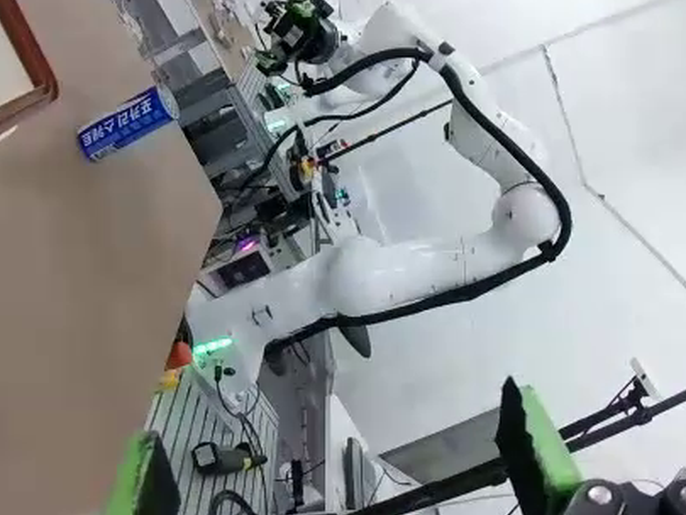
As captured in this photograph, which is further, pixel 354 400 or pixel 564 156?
pixel 564 156

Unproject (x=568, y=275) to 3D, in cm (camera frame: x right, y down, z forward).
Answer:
(153.3, 12.0, 400.2)

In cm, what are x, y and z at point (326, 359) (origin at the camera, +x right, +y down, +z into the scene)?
(-11.2, 69.6, 414.5)

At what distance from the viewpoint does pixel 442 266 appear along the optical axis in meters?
1.036

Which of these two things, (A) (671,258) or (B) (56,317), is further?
(A) (671,258)

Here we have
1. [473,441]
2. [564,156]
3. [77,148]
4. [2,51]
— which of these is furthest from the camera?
[564,156]

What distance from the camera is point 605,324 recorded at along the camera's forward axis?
344.2cm

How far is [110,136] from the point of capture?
740mm

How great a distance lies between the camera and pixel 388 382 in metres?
4.105

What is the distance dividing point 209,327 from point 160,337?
0.338m

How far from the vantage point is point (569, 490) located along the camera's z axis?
0.101 meters

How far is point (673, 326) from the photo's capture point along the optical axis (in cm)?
312.0

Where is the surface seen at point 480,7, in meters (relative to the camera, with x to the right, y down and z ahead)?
(1.012, -1.806, 4.155)

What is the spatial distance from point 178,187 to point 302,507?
69.9cm

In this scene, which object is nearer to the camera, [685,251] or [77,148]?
[77,148]

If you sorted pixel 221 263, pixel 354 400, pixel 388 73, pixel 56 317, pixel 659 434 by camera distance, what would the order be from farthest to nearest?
pixel 354 400
pixel 221 263
pixel 659 434
pixel 388 73
pixel 56 317

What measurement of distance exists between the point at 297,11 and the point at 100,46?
0.331m

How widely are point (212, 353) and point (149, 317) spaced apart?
0.346 metres

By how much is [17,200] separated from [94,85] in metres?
0.341

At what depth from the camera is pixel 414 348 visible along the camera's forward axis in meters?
4.259

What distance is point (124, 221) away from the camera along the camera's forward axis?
79.6cm

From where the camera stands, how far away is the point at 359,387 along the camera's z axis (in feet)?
13.793

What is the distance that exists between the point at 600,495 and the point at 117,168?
843 mm
